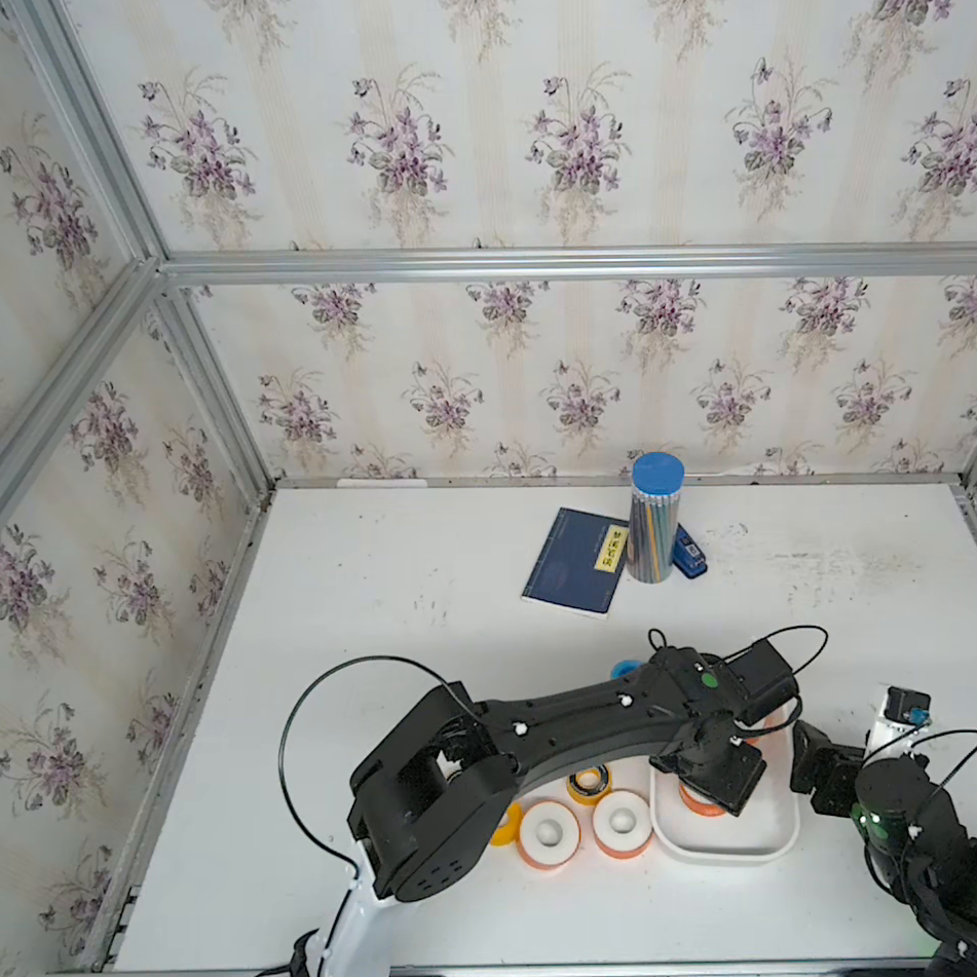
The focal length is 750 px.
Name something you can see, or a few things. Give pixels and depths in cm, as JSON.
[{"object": "dark blue book", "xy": [578, 567], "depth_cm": 111.2}, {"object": "orange tape roll", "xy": [623, 817], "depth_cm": 87.4}, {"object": "striped cylinder with blue lid", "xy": [654, 521], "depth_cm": 100.3}]
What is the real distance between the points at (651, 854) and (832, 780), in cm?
24.4
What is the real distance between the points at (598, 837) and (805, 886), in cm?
24.0
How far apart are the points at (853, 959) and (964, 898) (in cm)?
27.2
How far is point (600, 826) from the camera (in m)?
0.85
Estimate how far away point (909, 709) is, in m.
0.69
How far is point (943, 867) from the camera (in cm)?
60.4
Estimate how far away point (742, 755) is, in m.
0.77
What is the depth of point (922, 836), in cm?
59.2
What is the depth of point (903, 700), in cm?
69.3
